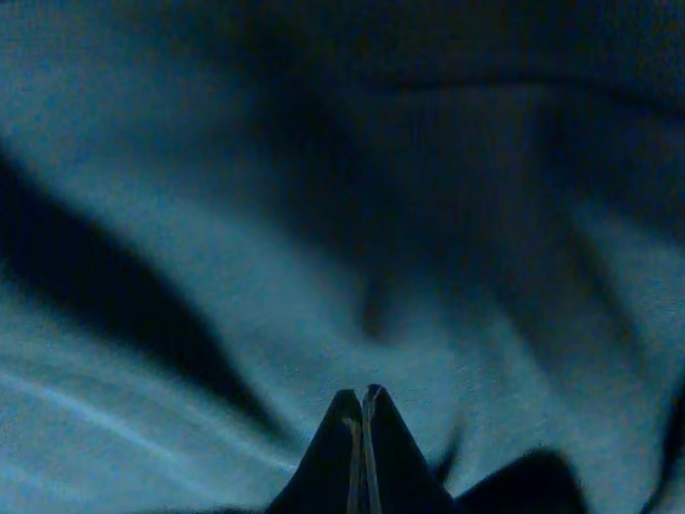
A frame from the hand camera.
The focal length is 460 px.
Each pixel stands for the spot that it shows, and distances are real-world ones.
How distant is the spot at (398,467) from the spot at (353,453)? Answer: about 9 mm
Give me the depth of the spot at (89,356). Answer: about 131 mm
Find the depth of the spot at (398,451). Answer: about 66 mm
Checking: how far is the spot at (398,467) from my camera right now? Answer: about 62 mm
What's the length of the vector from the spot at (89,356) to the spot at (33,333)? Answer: about 16 mm
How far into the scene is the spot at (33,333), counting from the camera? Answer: about 130 mm
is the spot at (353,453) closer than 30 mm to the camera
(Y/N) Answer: N
